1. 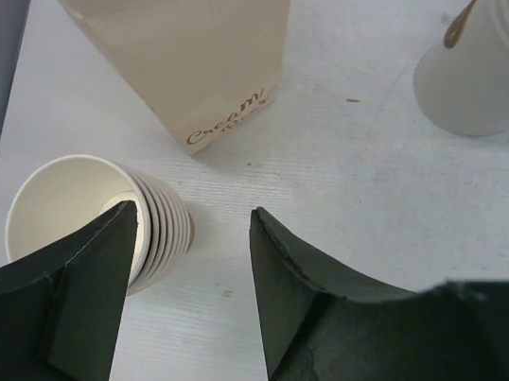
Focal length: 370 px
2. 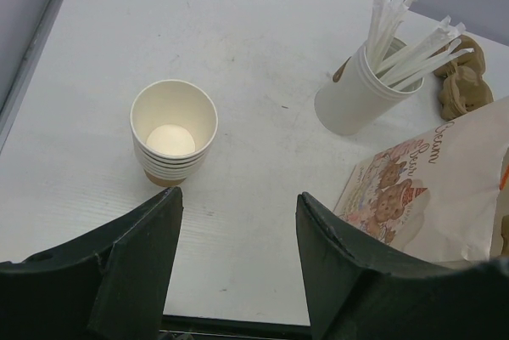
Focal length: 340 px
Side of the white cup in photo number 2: right.
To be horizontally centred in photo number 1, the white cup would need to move right.
